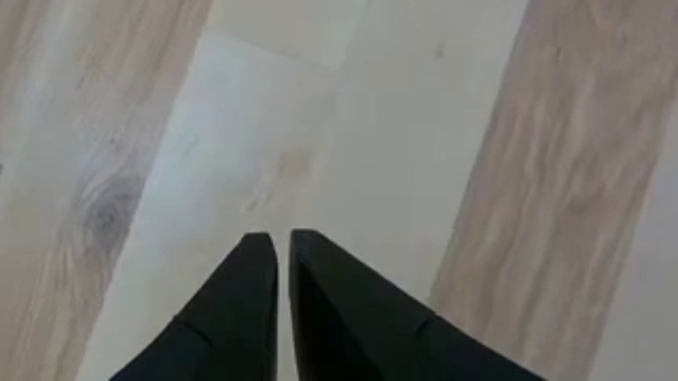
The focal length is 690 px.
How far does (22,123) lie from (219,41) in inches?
2.58

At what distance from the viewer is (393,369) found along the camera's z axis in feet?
0.22

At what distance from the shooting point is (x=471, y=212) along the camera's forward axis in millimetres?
204

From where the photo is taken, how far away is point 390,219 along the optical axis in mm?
203

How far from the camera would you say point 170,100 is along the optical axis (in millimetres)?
199

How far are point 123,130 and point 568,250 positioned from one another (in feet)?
0.43

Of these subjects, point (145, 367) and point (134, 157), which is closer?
point (145, 367)

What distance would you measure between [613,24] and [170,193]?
0.14 metres

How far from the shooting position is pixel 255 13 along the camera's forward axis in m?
0.20

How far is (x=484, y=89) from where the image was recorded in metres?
0.21

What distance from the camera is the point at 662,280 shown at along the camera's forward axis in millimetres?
207

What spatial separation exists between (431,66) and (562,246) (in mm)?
62

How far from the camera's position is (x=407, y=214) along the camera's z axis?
0.667 feet

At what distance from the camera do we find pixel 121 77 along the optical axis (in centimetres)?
19.8

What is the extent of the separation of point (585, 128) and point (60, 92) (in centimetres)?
15.3

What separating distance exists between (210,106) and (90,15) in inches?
1.87

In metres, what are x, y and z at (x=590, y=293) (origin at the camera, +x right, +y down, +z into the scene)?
(0.068, 0.028, 0.206)

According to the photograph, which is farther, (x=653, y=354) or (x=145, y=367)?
(x=653, y=354)

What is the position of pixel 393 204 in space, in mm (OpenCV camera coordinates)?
(14, 4, 203)

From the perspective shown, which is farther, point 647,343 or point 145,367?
point 647,343

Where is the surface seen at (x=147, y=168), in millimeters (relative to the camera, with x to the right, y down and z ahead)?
(-57, -7, 198)
